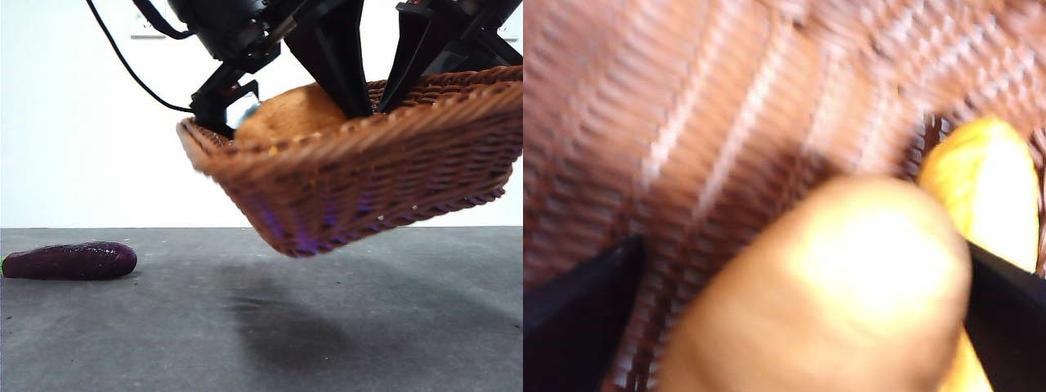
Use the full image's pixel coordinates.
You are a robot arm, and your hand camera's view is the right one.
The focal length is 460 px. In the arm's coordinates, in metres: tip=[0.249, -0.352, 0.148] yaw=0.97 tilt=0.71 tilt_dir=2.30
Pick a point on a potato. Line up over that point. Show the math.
Potato: at (846, 316)
Where the gripper would land: (793, 247)
Error right in the picture ~ 0.002 m
Error up in the picture ~ -0.018 m
Picture right, in the arm's axes = (cos(yaw), sin(yaw)) = (cos(0.97), sin(0.97)) = (0.565, 0.825)
Picture up, in the arm's axes = (-sin(yaw), cos(yaw)) = (-0.825, 0.565)
Move = error right * picture right + error up * picture up = 0.002 * (0.565, 0.825) + (-0.018) * (-0.825, 0.565) = (0.016, -0.009) m
Target = tip + move = (0.249, -0.352) + (0.016, -0.009) = (0.265, -0.361) m
Length of the move = sqrt(0.016**2 + (-0.009)**2) = 0.018 m
Lined up to begin with (within 0.02 m)? 0.018 < 0.02, so yes
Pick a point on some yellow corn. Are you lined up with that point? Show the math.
Yellow corn: at (988, 185)
Where the gripper would land: (793, 247)
Error right in the picture ~ 0.058 m
Error up in the picture ~ 0.018 m
Picture right, in the arm's axes = (cos(yaw), sin(yaw)) = (cos(0.97), sin(0.97)) = (0.565, 0.825)
Picture up, in the arm's axes = (-sin(yaw), cos(yaw)) = (-0.825, 0.565)
Move = error right * picture right + error up * picture up = 0.058 * (0.565, 0.825) + 0.018 * (-0.825, 0.565) = (0.018, 0.058) m
Target = tip + move = (0.249, -0.352) + (0.018, 0.058) = (0.267, -0.294) m
Length of the move = sqrt(0.018**2 + 0.058**2) = 0.061 m
Lined up (within 0.02 m)? 0.061 >= 0.02, so no
